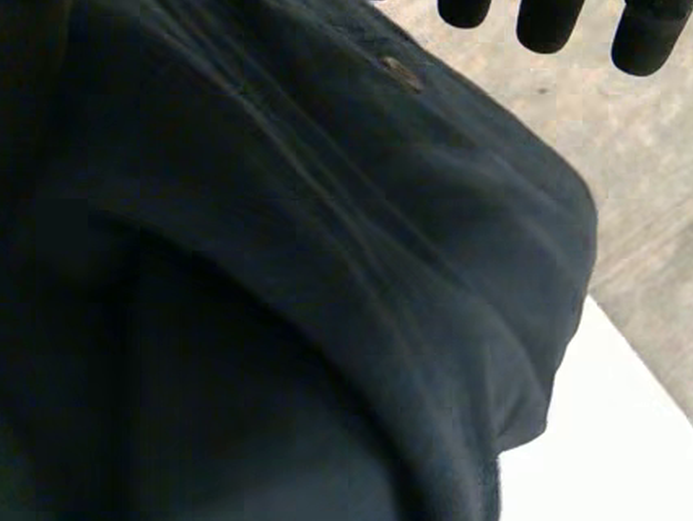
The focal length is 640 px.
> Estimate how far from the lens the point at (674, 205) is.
0.631 meters.
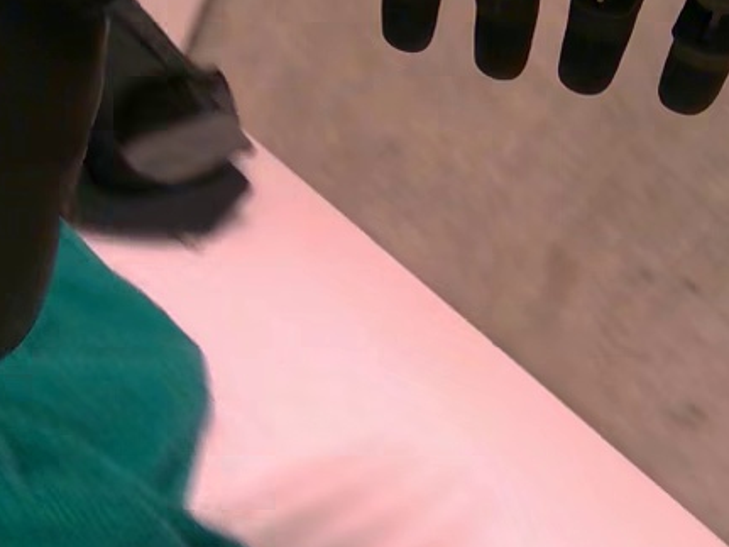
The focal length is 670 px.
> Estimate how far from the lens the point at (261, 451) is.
0.372 meters.
